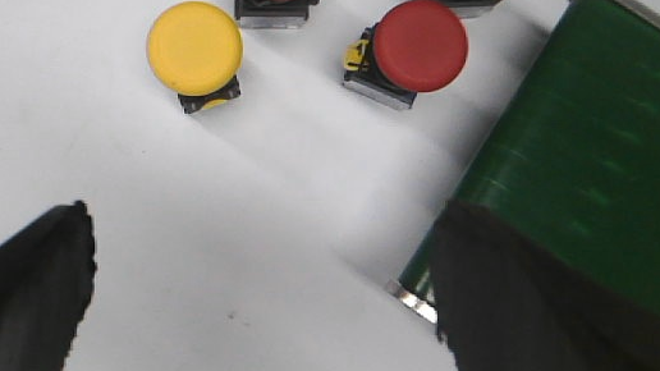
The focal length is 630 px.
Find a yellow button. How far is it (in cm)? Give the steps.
Location: (195, 40)
Edge pixels: (147, 48), (242, 48)
Size in the image = 242 - 147 = 95 px
Real size ≈ 3.7 cm
Depth = focal length * real size / size in the image = 630 * 3.7 / 95 = 24.5 cm
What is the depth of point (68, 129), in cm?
31.6
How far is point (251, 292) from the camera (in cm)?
30.9
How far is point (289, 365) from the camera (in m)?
0.305
